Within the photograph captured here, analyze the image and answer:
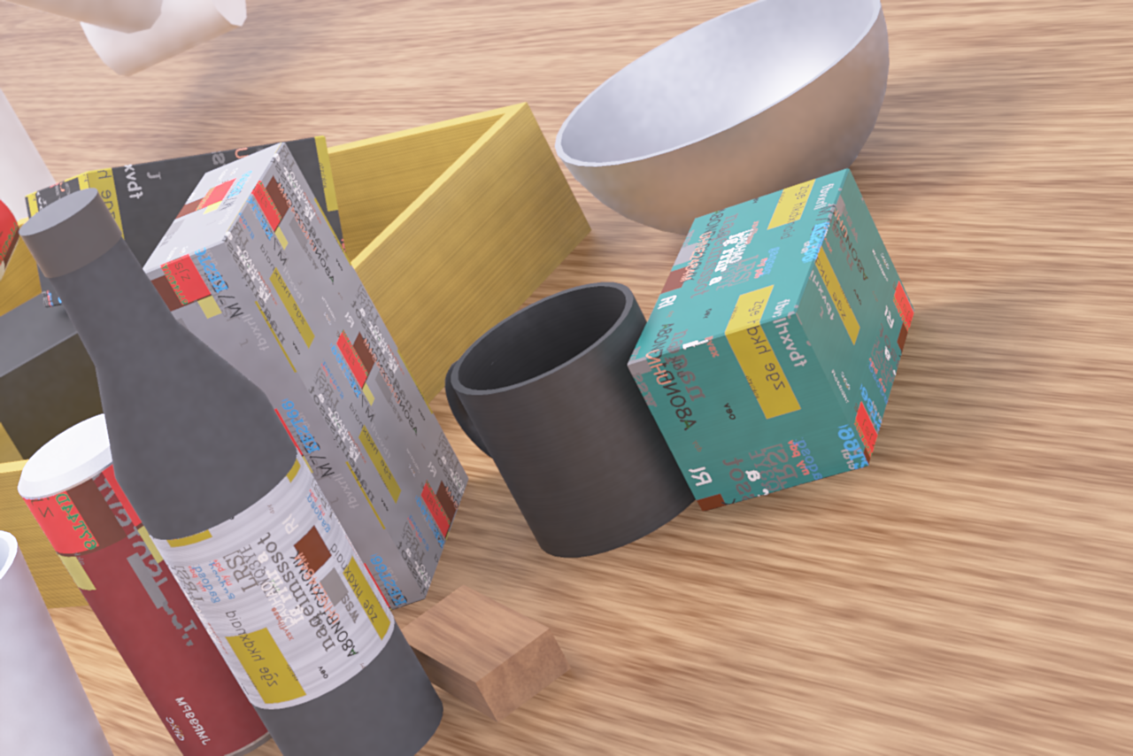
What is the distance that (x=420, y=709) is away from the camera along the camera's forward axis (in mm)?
990

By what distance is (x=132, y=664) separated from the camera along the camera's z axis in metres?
1.037

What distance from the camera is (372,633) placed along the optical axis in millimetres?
976

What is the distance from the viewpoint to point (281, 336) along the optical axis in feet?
3.452

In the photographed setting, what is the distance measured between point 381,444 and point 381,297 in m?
0.169

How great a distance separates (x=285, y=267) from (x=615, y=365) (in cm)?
14.0

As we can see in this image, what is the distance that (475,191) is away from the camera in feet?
4.323

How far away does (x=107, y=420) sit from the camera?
946 mm

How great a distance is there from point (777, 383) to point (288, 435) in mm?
183

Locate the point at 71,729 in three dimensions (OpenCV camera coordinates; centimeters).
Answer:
(-18.8, 13.3, 103.8)

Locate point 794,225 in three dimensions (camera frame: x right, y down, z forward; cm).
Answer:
(8.9, -6.0, 106.8)

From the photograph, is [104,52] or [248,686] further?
[104,52]

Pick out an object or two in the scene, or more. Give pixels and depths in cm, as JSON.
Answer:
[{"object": "box", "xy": [774, 343], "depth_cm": 100.4}]

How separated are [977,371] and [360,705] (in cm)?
27.0

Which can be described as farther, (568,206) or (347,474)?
(568,206)

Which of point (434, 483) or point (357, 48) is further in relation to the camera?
point (357, 48)

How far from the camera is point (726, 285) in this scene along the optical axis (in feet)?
3.434

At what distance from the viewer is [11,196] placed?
1.700 m
